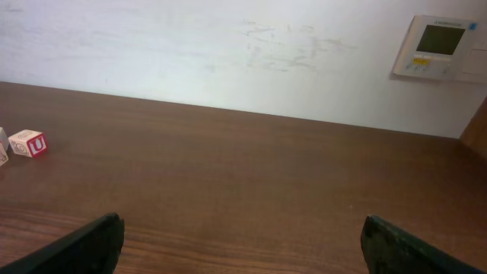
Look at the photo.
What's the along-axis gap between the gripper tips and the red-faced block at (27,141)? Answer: 25.7 centimeters.
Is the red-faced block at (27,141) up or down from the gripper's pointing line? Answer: Down.
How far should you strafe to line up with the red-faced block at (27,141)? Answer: 32.3 centimeters to the left.
